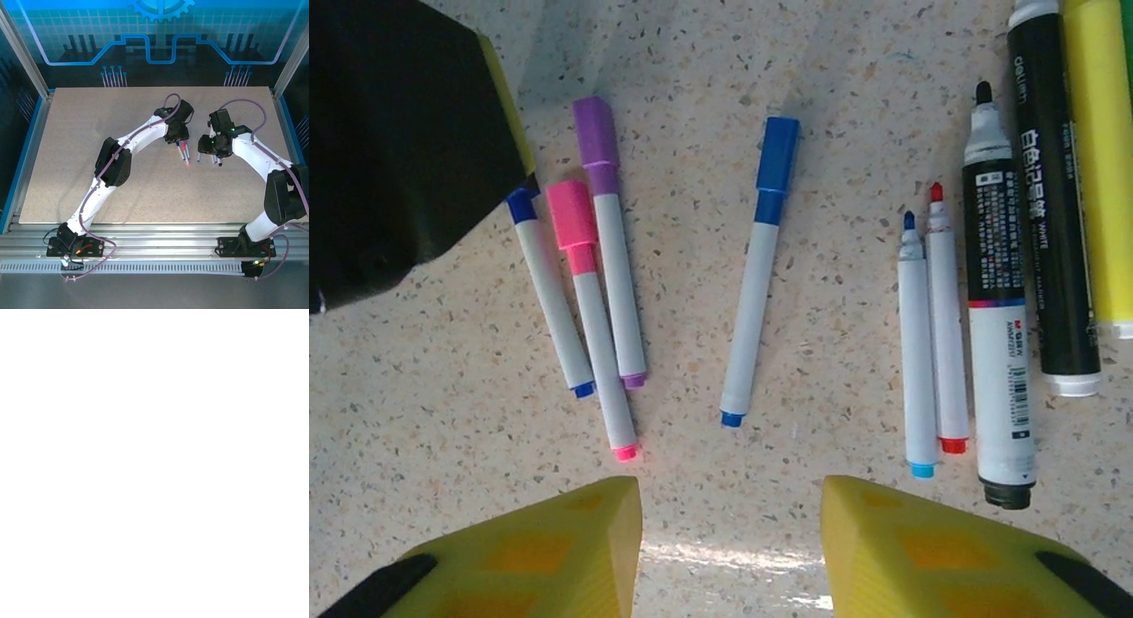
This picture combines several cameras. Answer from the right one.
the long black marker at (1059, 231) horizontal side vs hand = Right.
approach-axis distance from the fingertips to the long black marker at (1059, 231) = 0.075 m.
